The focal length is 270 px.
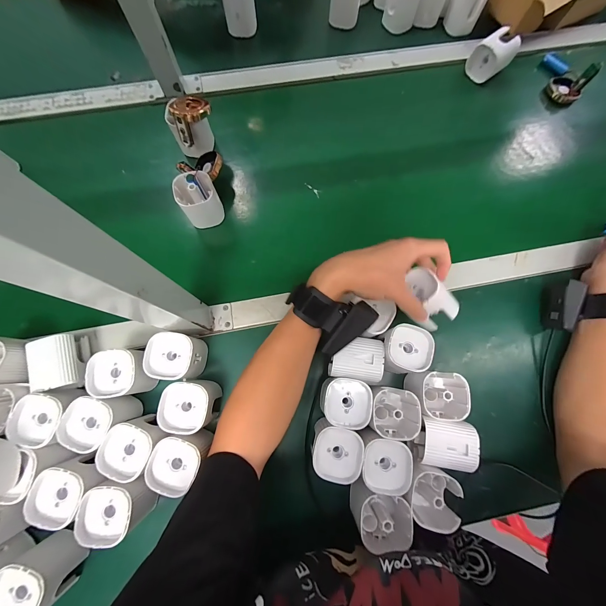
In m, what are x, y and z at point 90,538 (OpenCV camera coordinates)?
(-0.221, 0.244, 0.278)

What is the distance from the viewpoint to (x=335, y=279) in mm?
267

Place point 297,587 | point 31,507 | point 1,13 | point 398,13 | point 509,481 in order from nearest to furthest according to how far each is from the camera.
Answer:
point 297,587 < point 31,507 < point 509,481 < point 398,13 < point 1,13

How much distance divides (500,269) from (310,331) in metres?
0.341

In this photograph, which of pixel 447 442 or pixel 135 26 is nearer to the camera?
pixel 447 442

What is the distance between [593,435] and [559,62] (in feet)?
2.229

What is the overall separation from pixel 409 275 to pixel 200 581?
348mm

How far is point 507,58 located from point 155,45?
602 millimetres

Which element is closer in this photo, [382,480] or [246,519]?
[246,519]

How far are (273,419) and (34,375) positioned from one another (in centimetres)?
29.8

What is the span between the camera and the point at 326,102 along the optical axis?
22.73 inches

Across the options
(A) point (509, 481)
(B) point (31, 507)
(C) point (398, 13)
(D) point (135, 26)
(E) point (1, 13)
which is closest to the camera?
(B) point (31, 507)

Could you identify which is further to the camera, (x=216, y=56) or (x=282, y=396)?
(x=216, y=56)

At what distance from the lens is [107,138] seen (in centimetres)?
43.6

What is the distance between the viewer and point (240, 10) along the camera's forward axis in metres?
0.493

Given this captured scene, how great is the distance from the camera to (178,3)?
559mm

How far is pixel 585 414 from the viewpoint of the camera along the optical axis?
0.330 metres

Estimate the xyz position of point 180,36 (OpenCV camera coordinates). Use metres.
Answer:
(-0.219, -0.477, 0.480)

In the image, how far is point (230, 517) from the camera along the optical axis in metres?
0.235

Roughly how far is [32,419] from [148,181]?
393 millimetres

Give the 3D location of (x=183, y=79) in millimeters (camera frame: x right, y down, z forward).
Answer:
(-219, -409, 490)

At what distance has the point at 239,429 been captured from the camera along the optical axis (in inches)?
11.12

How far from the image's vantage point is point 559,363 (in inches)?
14.95
